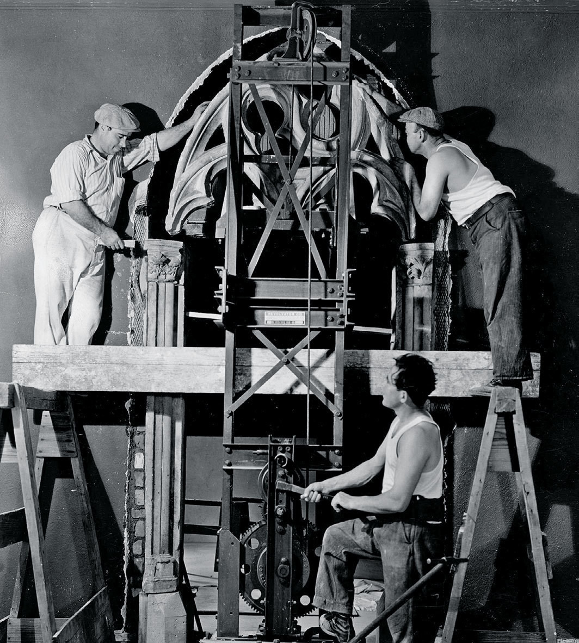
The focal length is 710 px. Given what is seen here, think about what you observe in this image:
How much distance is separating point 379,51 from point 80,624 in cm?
465

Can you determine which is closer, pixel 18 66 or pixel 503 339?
pixel 503 339

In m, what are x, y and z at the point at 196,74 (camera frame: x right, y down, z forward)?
(-0.73, -1.92, 5.54)

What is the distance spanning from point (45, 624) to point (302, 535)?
1672mm

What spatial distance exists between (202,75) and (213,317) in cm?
185

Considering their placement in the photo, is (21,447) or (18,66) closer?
(21,447)

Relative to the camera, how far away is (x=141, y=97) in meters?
5.53

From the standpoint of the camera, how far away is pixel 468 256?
5465mm

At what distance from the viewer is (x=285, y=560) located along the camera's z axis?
172 inches

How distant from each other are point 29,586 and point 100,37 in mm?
4291

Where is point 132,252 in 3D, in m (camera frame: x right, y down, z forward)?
(-1.19, -0.52, 5.38)

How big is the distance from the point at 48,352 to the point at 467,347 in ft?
10.0

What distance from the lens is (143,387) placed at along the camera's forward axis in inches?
193

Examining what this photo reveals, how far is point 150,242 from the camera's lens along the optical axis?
5.21m

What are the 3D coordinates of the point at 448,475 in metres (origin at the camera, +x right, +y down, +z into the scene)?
(1.19, 1.15, 5.30)

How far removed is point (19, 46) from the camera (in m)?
5.58

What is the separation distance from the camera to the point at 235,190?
4.65 metres

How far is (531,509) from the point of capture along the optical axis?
443 cm

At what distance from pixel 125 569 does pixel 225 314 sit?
7.17ft

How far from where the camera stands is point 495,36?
5504mm
